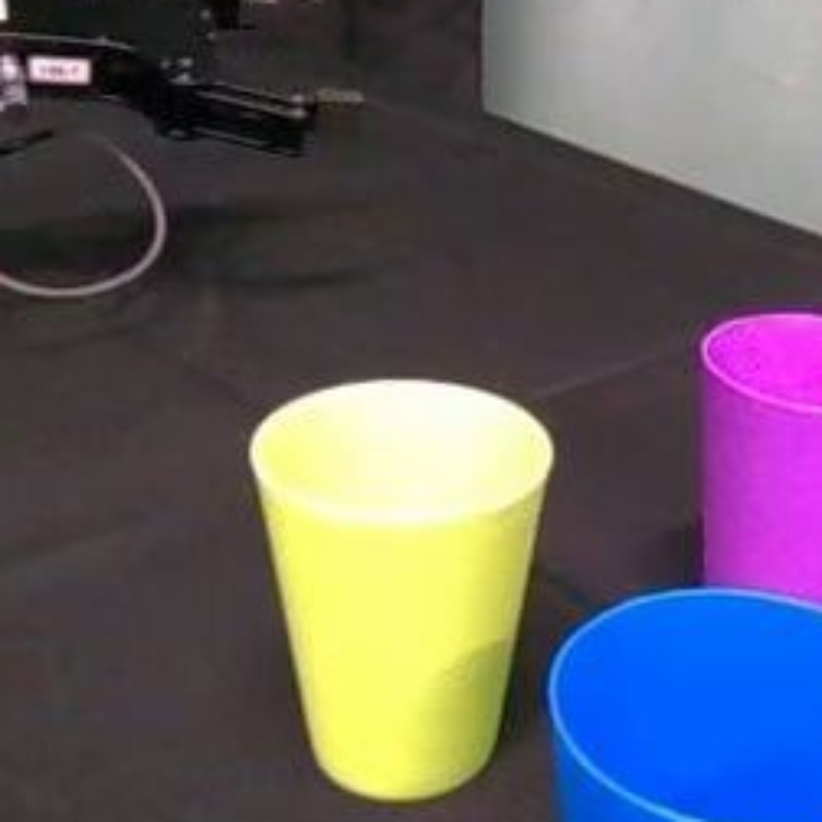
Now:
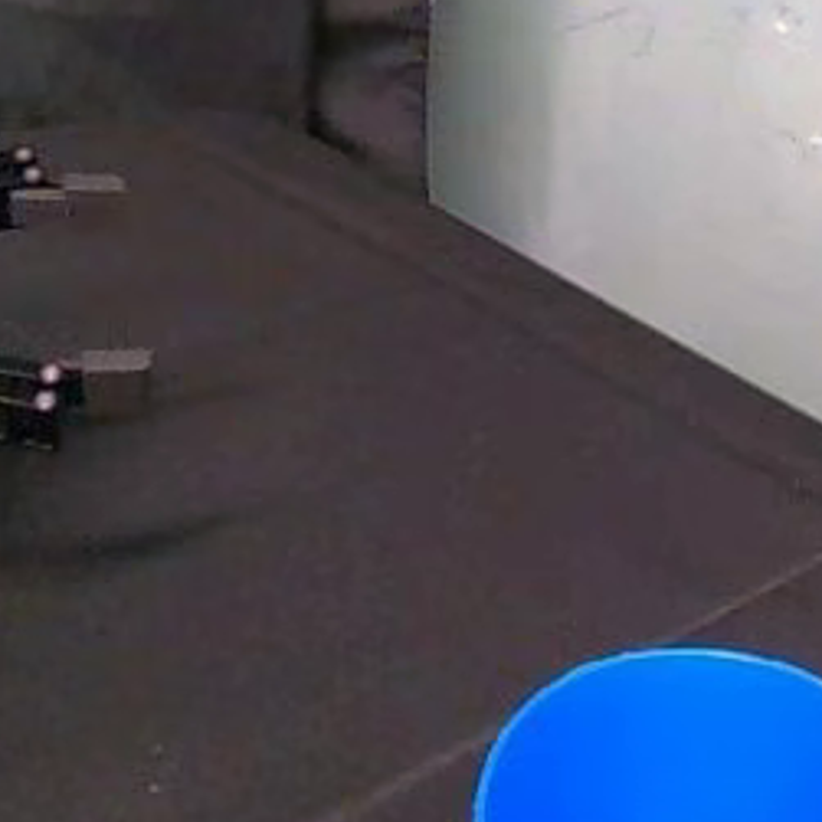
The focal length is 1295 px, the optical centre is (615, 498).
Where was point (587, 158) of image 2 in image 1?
[585, 115]
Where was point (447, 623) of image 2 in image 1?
[560, 322]
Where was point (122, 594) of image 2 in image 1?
[316, 302]
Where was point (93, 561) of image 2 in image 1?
[287, 286]
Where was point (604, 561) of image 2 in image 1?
[667, 296]
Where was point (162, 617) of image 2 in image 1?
[350, 313]
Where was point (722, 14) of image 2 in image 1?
out of view
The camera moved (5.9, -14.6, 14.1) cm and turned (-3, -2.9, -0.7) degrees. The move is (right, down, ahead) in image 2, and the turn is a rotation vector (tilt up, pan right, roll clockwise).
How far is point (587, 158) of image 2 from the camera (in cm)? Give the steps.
Same point in image 1: (585, 115)
Lens distortion: small
With the camera's turn undone = (585, 115) rotated by (3, 2.9, 0.7) degrees = (656, 40)
Shift in y = 40 − 158 = -118 px
Pixels from centre = 40 − 498 = -458 px
Depth = (focal length × move down − pixels from centre × move ahead) / shift = (1295 × (-14.6) − (-458) × 14.1) / (-118) = (-18907 − (-6457.8)) / (-118) = -12449.2 / (-118) = 105.5 cm
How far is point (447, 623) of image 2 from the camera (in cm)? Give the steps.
Same point in image 1: (560, 322)
Lens distortion: small
With the camera's turn undone = (560, 322) rotated by (3, 2.9, 0.7) degrees = (628, 252)
Shift in y = 252 − 623 = -371 px
Pixels from centre = 252 − 498 = -246 px
Depth = (focal length × move down − pixels from centre × move ahead) / shift = (1295 × (-14.6) − (-246) × 14.1) / (-371) = (-18907 − (-3468.6)) / (-371) = -15438.4 / (-371) = 41.6 cm
